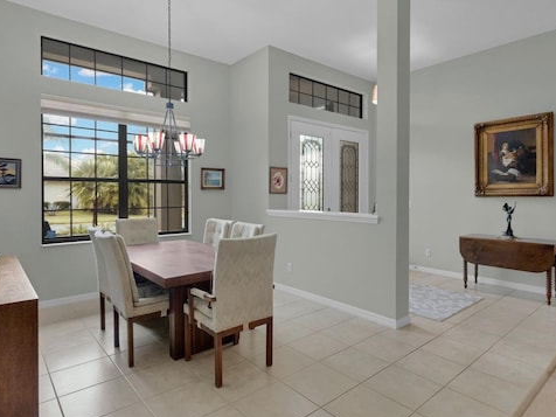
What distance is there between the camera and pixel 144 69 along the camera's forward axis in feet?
15.5

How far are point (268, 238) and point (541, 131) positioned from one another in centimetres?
383

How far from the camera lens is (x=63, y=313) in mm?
3823

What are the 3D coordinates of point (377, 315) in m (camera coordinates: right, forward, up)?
(0.97, 3.47, -1.03)

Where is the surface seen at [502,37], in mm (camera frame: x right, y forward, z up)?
(2796, 4332, 2119)

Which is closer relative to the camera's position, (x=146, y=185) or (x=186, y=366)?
(x=186, y=366)

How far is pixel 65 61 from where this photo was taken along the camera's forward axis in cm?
418

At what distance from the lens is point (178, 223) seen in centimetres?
513

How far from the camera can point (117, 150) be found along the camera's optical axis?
15.0ft

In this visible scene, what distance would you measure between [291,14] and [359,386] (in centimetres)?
366

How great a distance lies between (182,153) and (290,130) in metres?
2.10

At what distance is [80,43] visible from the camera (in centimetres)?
420

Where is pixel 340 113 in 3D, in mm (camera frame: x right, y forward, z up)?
(1027, 5824, 1545)

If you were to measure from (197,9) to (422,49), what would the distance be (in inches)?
116

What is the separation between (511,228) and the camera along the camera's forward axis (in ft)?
14.4

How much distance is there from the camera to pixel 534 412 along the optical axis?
2.04 m

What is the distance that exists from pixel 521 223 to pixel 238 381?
13.2ft

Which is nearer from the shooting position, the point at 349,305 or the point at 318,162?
the point at 349,305

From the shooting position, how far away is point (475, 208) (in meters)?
4.86

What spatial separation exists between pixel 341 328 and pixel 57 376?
2228 mm

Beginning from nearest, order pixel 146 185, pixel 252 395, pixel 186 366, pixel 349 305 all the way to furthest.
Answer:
pixel 252 395 < pixel 186 366 < pixel 349 305 < pixel 146 185

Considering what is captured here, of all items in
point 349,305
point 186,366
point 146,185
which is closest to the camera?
point 186,366

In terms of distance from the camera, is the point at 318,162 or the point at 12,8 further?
the point at 318,162
